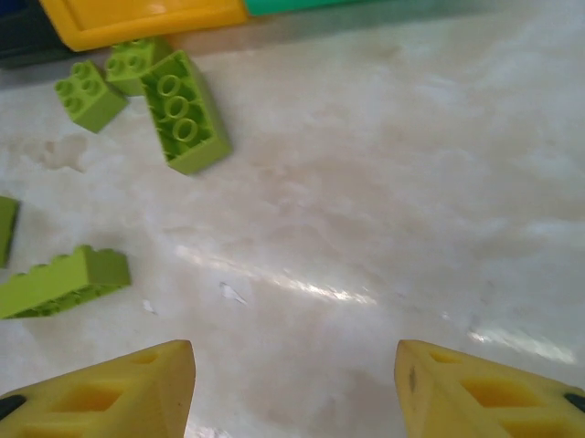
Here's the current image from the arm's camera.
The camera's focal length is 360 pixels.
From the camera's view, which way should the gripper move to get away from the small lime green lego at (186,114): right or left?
right
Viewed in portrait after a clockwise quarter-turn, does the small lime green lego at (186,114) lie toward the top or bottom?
top
